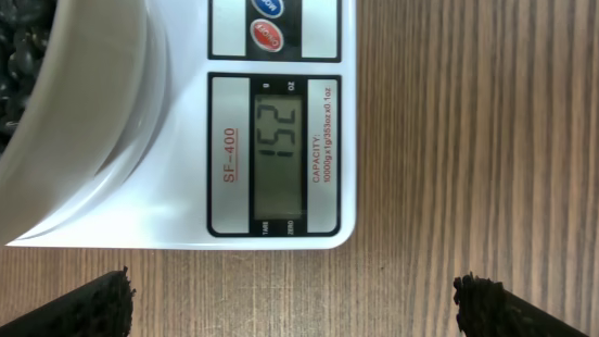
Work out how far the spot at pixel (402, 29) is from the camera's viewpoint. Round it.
6 in

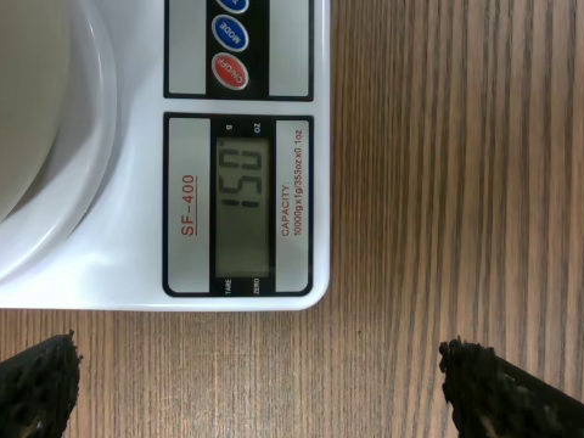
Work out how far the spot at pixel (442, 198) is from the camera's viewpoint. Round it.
7 in

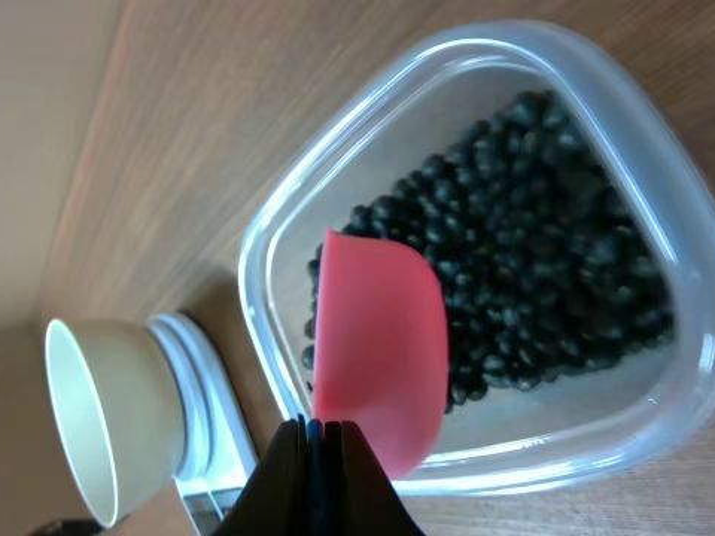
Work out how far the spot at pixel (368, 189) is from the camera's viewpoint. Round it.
7 in

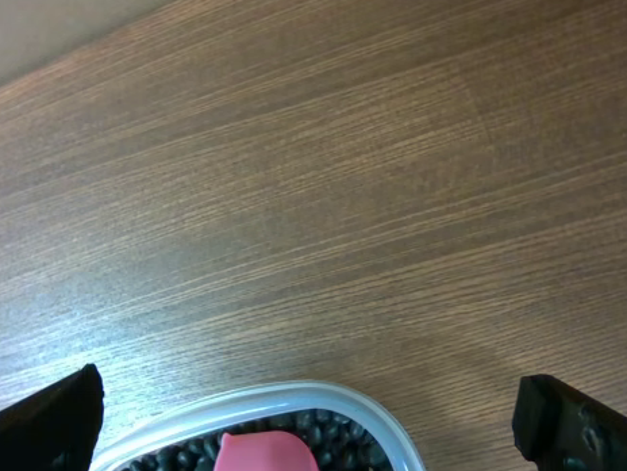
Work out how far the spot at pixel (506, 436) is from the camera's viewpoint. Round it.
9 in

